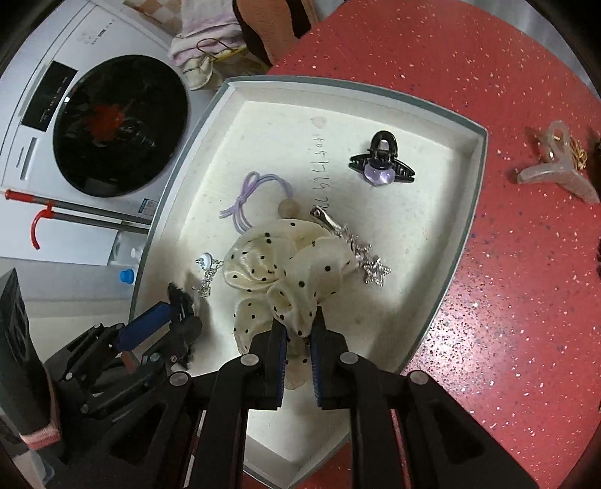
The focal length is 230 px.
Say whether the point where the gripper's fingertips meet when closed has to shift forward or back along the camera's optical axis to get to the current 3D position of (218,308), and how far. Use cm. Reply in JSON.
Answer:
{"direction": "forward", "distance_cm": 4.6}

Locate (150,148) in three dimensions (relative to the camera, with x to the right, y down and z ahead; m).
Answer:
(-0.502, -0.379, 0.627)

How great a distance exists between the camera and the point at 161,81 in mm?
483

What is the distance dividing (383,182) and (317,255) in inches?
2.53

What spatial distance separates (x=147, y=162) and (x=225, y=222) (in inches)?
29.04

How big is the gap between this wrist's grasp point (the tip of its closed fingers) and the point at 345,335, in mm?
35

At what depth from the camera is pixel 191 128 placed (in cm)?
70.9

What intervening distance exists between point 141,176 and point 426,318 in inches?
35.60

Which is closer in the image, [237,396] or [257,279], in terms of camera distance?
[237,396]

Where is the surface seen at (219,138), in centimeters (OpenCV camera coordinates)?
(-7.0, -11.0, 18.8)

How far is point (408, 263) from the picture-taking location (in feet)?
0.421

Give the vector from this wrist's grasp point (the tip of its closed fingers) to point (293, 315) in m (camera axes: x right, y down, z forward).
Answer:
(-0.001, -0.009, -0.021)

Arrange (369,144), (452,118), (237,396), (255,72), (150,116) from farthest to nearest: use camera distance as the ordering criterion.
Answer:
(255,72) > (150,116) > (369,144) > (452,118) > (237,396)

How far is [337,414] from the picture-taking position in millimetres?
135

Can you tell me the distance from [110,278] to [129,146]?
1.733ft

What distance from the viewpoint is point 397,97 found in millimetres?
108

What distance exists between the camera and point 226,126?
18.7 centimetres

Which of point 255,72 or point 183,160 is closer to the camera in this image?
point 183,160

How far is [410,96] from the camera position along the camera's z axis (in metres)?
0.101

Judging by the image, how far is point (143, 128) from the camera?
1.826ft

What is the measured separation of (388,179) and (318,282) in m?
0.075

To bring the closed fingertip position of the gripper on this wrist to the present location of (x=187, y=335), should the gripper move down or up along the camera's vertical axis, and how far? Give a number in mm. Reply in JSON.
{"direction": "down", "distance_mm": 19}

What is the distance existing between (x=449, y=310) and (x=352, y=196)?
9.6 centimetres

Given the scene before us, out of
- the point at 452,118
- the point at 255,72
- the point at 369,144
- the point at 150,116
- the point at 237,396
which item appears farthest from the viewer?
the point at 255,72

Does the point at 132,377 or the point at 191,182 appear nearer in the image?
the point at 132,377

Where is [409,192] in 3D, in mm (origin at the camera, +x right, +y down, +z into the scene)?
(73, -41, 130)

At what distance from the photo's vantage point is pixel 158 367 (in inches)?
4.29
